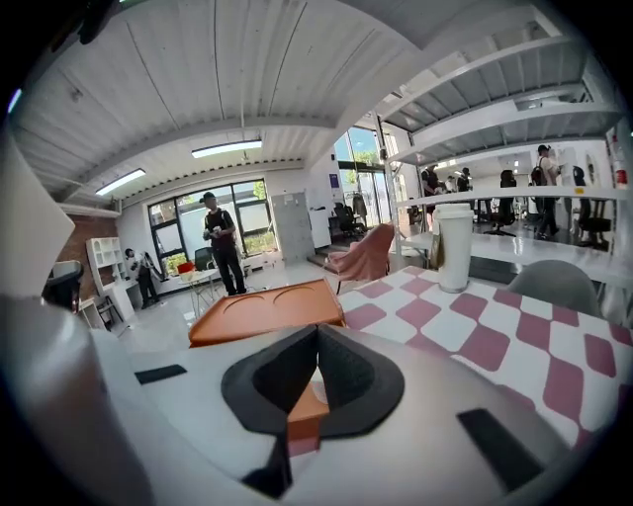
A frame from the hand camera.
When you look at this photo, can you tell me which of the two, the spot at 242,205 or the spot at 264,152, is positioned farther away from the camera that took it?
The spot at 242,205

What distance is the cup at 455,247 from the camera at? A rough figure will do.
24cm

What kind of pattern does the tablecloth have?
It has a wavy checkered pattern.

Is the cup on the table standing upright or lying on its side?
The cup is standing upright.

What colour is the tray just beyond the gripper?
Orange-brown

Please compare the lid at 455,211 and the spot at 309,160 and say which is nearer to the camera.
The lid at 455,211

